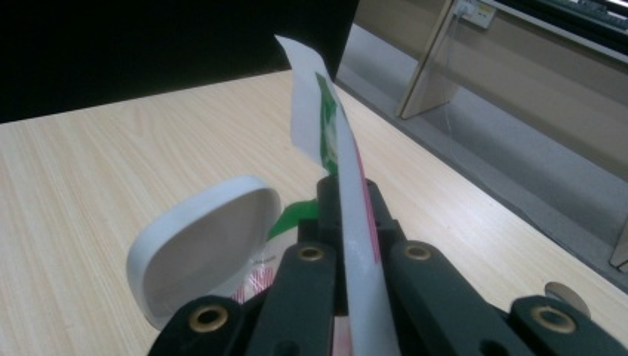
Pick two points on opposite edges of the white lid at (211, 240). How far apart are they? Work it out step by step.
True span ~ 7.2 cm
Edges: (132, 290), (278, 200)
Span in pixels = sqrt((278 - 132)**2 + (290 - 200)**2) = 172 px
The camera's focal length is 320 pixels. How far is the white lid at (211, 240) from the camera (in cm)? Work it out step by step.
Distance = focal length * true span / span in pixels = 320 * 7.2 / 172 = 13.4 cm
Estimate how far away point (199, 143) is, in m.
0.418
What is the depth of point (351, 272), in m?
0.072
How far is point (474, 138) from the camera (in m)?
1.913
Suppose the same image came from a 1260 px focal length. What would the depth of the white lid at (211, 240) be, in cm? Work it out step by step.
Distance = focal length * true span / span in pixels = 1260 * 7.2 / 172 = 52.7 cm
